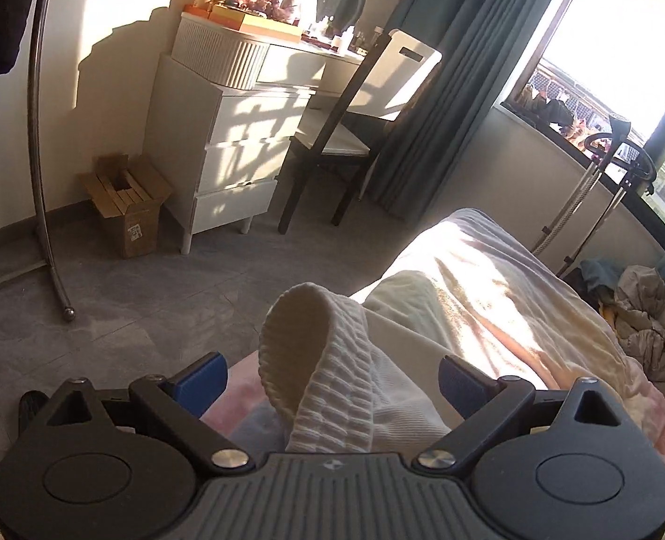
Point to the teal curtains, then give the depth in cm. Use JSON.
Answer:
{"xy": [454, 77], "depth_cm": 151.8}

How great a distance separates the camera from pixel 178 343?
0.923 meters

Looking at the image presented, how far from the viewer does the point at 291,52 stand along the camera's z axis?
33.83 inches

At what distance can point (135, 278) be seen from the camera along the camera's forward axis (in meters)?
1.009

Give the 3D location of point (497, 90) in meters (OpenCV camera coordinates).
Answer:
(0.803, -0.877, 1.427)

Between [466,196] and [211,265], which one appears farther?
[466,196]

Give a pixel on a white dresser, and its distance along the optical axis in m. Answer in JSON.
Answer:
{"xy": [228, 147], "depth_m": 0.955}

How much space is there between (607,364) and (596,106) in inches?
63.52

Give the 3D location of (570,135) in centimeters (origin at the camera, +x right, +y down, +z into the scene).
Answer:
(127.8, -72.3, 147.3)

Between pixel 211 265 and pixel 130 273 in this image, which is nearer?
pixel 130 273

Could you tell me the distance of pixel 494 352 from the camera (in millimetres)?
382

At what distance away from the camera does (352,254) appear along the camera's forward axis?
1568 millimetres

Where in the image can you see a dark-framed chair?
(337, 133)

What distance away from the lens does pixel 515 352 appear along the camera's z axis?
0.404 m

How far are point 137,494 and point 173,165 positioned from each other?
114.6 cm

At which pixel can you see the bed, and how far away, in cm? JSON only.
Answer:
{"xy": [501, 279], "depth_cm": 49.6}

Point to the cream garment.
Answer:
(333, 378)

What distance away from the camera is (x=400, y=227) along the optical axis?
1.907 metres

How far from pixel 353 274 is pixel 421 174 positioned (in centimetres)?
73.4

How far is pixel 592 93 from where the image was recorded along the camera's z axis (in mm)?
1313

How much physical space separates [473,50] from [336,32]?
0.693 metres

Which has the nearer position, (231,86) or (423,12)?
(231,86)

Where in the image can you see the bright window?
(619, 54)
